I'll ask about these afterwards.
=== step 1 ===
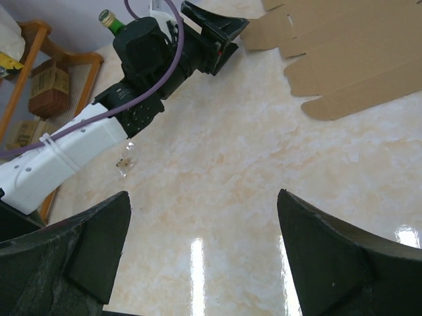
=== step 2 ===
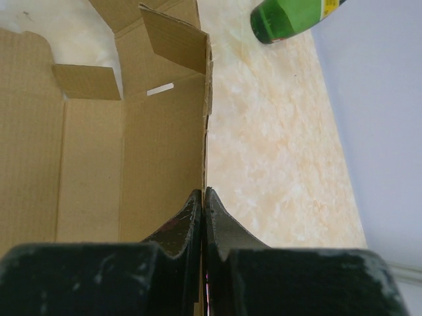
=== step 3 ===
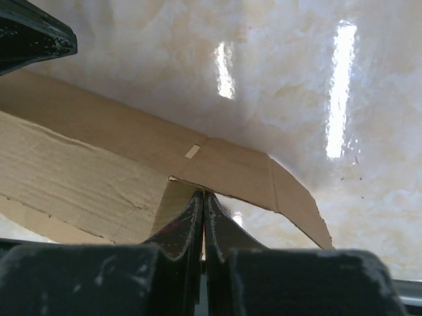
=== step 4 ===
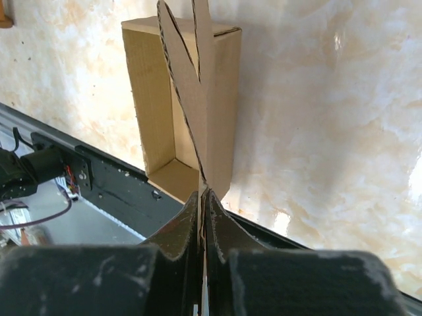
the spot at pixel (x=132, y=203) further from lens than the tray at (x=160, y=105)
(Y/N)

Y

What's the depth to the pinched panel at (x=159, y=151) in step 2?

Around 7.6 inches

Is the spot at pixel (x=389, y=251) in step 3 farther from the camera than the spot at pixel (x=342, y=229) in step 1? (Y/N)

Y

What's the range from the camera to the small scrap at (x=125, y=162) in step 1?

Around 23.5 inches

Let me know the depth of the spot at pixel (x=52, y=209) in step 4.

Around 26.2 inches

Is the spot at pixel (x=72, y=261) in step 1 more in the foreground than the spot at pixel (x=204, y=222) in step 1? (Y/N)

Y

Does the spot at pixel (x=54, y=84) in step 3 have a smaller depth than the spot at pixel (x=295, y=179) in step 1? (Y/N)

Y

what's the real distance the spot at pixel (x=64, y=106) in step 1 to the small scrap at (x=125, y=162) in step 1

Around 11.9 inches

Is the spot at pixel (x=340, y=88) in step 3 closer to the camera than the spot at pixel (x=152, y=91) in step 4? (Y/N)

Y

